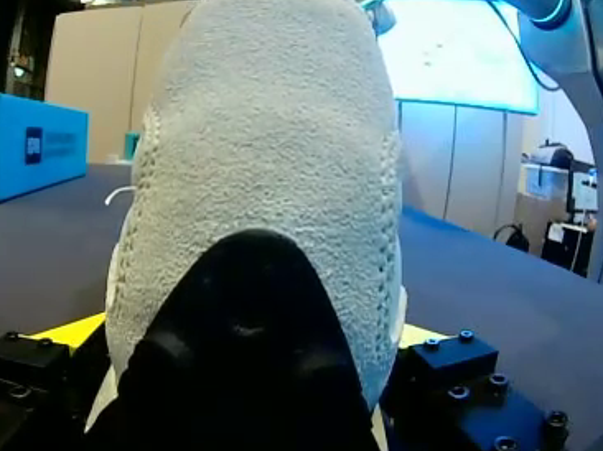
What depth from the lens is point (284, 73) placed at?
0.066 m

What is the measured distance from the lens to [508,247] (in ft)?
1.273

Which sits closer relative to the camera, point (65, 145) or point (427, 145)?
point (65, 145)

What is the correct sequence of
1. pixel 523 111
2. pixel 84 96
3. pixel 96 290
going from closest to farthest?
pixel 96 290
pixel 523 111
pixel 84 96

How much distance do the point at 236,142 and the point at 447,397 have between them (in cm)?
7.0

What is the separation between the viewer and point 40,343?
0.216 ft

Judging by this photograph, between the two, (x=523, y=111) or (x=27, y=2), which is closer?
(x=523, y=111)

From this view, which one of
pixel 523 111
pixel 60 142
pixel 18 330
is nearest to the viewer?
pixel 18 330

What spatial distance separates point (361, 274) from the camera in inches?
2.59

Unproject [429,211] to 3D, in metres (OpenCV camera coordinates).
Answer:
(0.982, -0.087, 2.547)

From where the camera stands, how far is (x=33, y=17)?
3785mm

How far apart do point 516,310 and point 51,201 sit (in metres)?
0.514

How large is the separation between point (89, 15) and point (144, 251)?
9.699 ft

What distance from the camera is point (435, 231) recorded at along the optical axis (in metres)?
0.452

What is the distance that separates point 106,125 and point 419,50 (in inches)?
87.18

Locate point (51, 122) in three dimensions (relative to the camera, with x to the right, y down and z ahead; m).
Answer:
(-0.407, -0.164, 0.446)

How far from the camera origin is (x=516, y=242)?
230.1cm

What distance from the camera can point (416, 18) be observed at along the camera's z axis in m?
1.708

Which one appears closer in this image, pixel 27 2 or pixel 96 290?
pixel 96 290

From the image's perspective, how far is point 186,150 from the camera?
0.062 metres

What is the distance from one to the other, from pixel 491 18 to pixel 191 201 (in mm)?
2181

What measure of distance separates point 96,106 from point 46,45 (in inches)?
154.00

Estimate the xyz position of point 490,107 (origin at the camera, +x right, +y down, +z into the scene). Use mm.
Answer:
(1084, -610, 1668)
